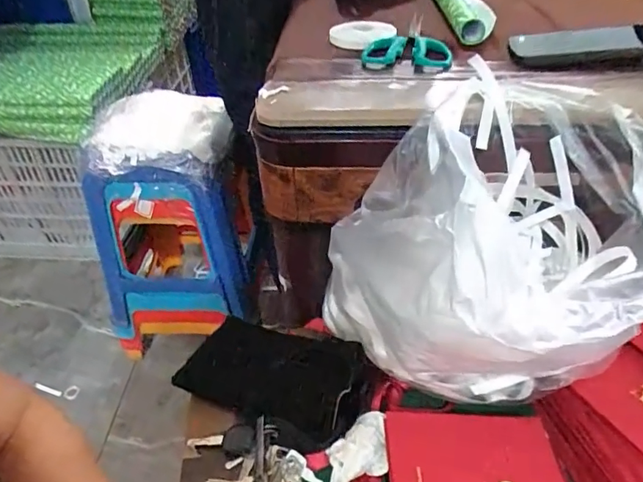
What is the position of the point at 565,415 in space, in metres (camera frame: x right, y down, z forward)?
(0.214, 0.154, 0.418)

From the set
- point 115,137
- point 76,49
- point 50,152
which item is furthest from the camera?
point 76,49

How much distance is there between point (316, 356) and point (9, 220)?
130.1 centimetres

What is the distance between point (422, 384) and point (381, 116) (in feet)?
0.799

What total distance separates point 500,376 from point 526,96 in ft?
0.821

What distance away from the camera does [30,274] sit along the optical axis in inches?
58.93

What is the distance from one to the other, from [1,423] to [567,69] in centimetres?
58.7

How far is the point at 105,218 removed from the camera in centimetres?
97.4

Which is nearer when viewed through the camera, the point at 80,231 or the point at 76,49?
the point at 80,231

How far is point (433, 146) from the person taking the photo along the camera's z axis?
35.9cm

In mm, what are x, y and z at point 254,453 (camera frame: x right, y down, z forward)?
(-64, 202, 452)

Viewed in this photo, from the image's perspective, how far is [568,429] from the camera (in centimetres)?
41.6

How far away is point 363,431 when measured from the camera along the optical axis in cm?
43.9

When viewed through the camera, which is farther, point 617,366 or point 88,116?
point 88,116

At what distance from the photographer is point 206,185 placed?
0.903m

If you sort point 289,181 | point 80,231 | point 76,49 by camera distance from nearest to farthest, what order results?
point 289,181
point 80,231
point 76,49

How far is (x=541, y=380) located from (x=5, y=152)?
1.381 meters

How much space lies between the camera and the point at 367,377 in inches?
18.79

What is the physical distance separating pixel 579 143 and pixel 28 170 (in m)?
1.348

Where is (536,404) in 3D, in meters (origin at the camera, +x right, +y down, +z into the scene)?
(0.197, 0.150, 0.436)

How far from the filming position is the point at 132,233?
1212mm

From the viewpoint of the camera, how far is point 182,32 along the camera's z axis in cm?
193.2

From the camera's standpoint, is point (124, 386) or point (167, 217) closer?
point (167, 217)
